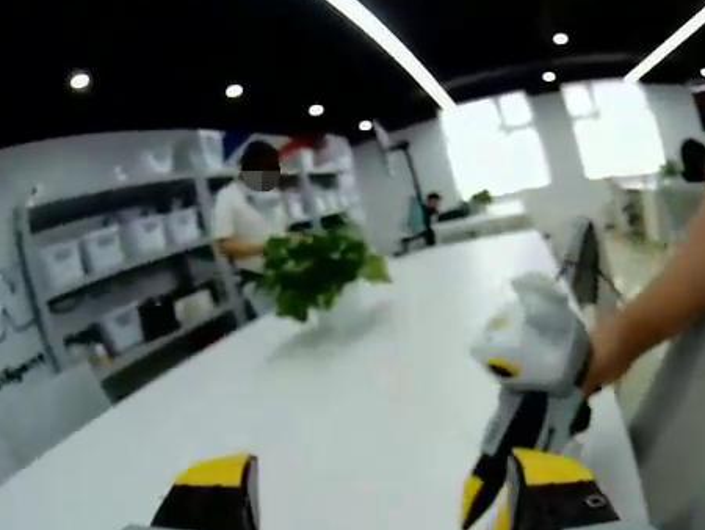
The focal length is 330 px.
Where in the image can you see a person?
(254, 215)

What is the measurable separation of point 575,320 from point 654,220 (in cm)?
459.1

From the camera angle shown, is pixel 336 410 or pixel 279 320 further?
pixel 279 320

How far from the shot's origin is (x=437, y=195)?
458.3cm

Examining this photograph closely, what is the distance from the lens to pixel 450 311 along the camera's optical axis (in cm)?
81.2

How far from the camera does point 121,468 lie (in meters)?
0.429

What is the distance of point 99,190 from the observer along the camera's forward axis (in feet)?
5.385

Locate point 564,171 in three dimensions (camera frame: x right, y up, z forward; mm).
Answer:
(3052, 1461, 4033)

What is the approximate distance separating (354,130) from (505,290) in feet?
16.551

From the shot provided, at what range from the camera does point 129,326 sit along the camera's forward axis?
1904 mm

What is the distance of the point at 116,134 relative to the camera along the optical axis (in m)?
2.275

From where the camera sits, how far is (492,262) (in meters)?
1.198

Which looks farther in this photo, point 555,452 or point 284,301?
point 284,301

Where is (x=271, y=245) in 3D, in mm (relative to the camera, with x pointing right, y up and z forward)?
(-215, 55, 872)

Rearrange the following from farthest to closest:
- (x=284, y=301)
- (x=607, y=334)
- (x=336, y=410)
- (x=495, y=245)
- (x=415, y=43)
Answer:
(x=415, y=43) > (x=495, y=245) > (x=284, y=301) > (x=336, y=410) > (x=607, y=334)

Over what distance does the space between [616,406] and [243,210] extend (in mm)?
1684

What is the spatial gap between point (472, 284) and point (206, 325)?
244.9 centimetres

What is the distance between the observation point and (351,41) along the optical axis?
3.081m
